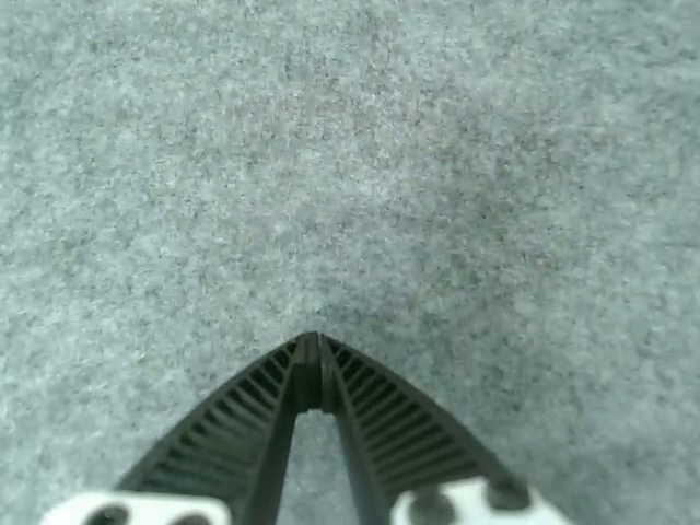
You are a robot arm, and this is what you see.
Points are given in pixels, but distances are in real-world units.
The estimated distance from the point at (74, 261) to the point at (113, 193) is 2.7 centimeters.
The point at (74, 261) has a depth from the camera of 16.4 centimeters.
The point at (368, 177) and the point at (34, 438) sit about 13.3 centimeters from each other.
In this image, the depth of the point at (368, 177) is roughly 17.4 centimeters.
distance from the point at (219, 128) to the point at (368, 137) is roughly 5.4 centimeters
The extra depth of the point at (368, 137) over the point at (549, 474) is 3.2 centimeters.
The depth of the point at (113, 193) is 17.1 centimeters.
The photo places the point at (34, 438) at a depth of 14.8 centimeters.
